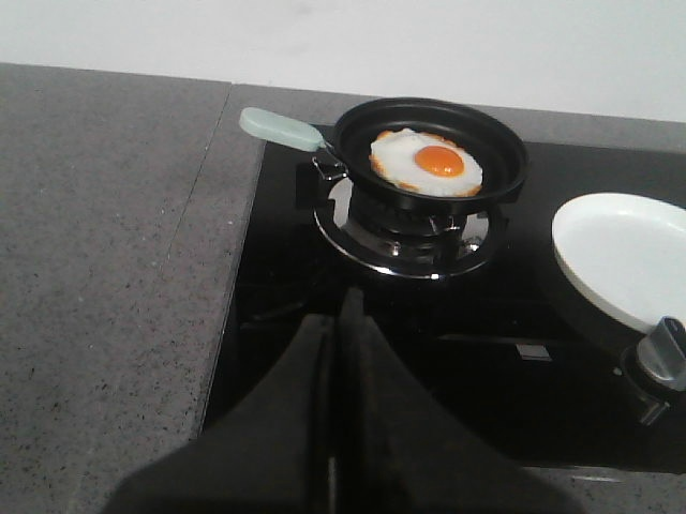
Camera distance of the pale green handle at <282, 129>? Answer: ~39.3 cm.
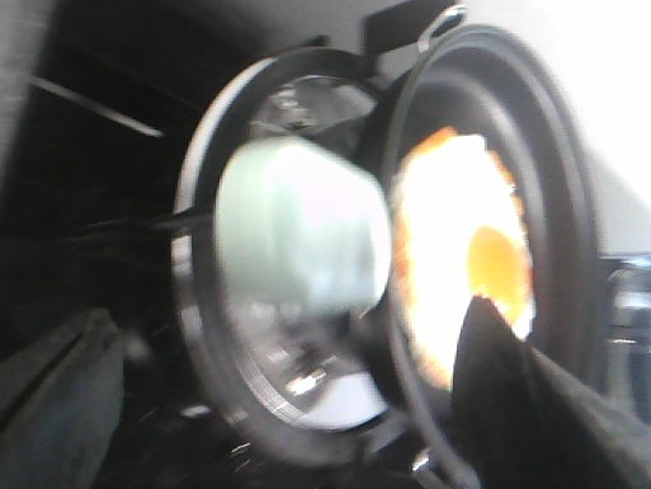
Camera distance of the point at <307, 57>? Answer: ~25.7 cm.
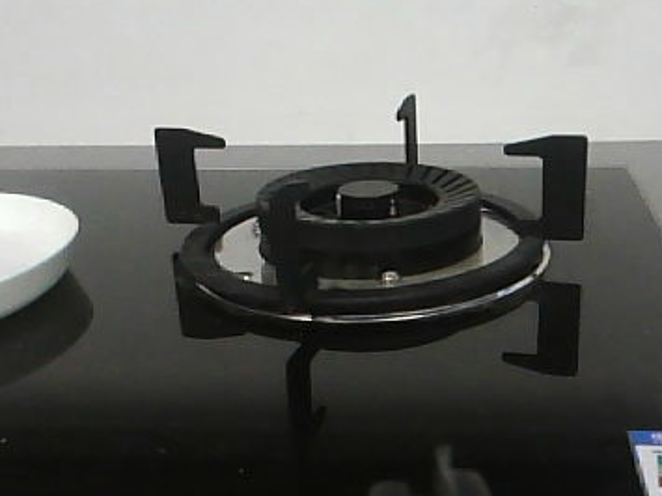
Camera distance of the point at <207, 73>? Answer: ~72.6 cm.
